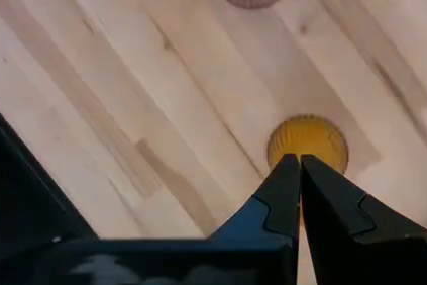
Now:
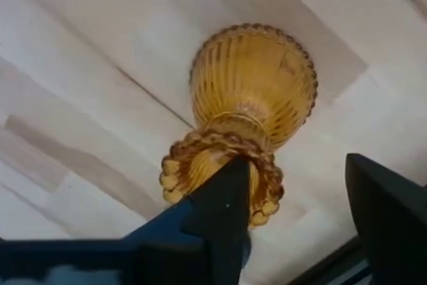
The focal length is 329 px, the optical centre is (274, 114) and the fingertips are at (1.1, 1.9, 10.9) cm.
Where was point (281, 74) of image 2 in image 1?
[327, 148]
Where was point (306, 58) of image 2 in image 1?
[344, 143]
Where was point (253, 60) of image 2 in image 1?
[312, 137]
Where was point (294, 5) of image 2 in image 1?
[341, 109]
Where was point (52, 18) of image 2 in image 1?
[198, 89]
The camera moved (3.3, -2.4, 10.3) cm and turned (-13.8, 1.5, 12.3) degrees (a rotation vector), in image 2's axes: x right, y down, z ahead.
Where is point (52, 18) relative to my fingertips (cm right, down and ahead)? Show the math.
Match in image 1: (198, 89)
Lens distortion: small
Corrected for the turn = (198, 89) rotated by (13.8, -1.5, -12.3) degrees = (173, 25)
Disparity in x = 173 − 52 = 121 px
Pixels from centre = 173 − 274 = -101 px
Depth = (focal length × move right − pixels from centre × move ahead) / disparity = (329 × 3.3 − (-101) × 10.3) / 121 = (1085.7 − (-1040.3)) / 121 = 2126 / 121 = 17.6 cm
Right of the camera = (x − centre x) × depth / focal length = (52 − 274) × 17.6 / 329 = -11.9 cm
Down from the camera = (y − centre y) × depth / focal length = (18 − 114) × 17.6 / 329 = -5.1 cm
From the fingertips = (right, down, depth) − fingertips = (-11.9, -5.1, 17.6) − (1.1, 1.9, 10.9) = (-13.0, -7.0, 6.7) cm
Would the fingertips close on that exact spot? no
